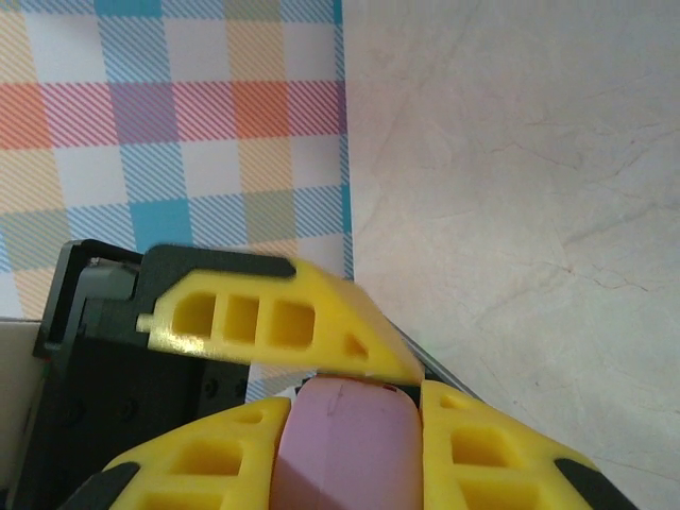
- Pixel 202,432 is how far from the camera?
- 7.2 cm
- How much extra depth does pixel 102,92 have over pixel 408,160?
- 13.1 cm
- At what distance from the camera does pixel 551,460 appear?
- 6.1 cm
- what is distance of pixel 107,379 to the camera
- 11.0 cm
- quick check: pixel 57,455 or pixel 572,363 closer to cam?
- Pixel 57,455
